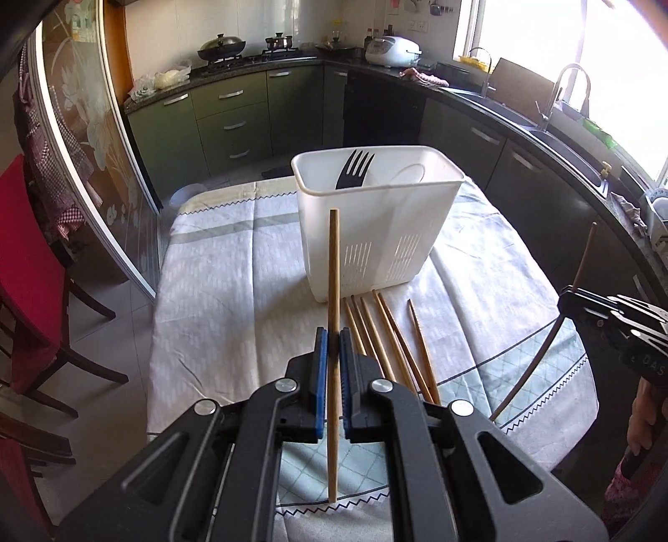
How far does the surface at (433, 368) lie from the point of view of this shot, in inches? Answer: It's roughly 9.9 in from the lens.
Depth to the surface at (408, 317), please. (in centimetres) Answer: 28.7 cm or so.
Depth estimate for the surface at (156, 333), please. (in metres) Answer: I'd say 0.258 m.
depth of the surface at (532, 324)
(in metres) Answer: Approximately 0.279 m.
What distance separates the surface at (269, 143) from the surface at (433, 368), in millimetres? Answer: Straight line: 1755 mm.
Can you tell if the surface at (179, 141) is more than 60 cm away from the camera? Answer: yes
